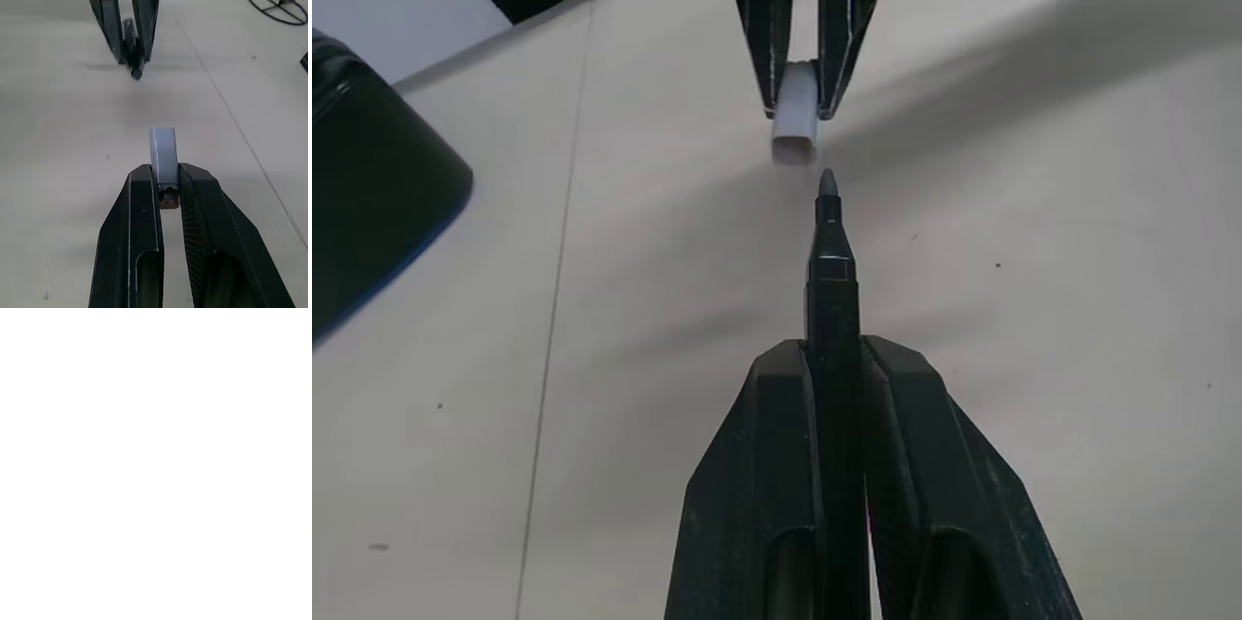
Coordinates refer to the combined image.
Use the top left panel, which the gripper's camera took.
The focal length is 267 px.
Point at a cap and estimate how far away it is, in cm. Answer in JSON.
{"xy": [162, 156], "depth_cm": 9.6}
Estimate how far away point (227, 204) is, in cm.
6.9
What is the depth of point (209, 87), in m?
0.31
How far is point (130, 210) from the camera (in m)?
0.07
